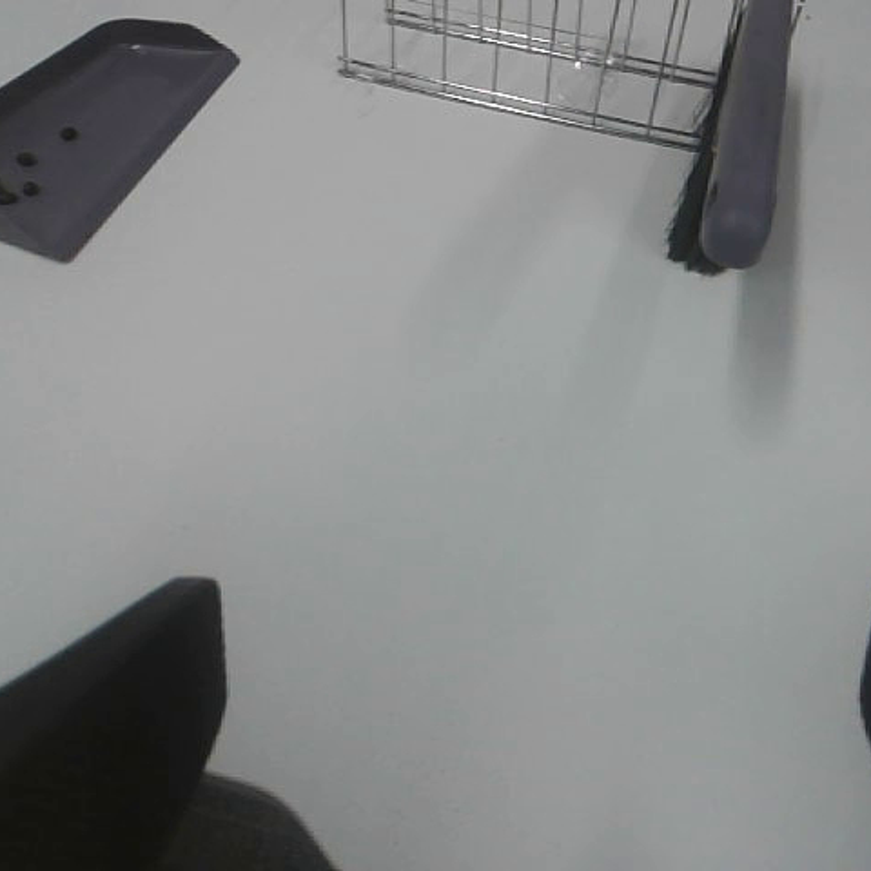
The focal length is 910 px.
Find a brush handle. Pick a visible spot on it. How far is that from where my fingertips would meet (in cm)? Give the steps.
Where the fingertips would meet: at (548, 640), depth ~ 12.0 cm
Brush handle: at (741, 189), depth ~ 35.8 cm
Ahead = object depth - fingertip depth = 35.8 - 12.0 = 23.8 cm
Right of the fingertips ~ 7.6 cm
Down from the fingertips ~ -11.6 cm
Straight-line distance = sqrt(ahead**2 + right**2 + down**2) = sqrt(23.8**2 + 7.6**2 + (-11.6)**2) = 27.5 cm
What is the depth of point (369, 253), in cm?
52.4
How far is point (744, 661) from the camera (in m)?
0.383
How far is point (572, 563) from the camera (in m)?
0.405
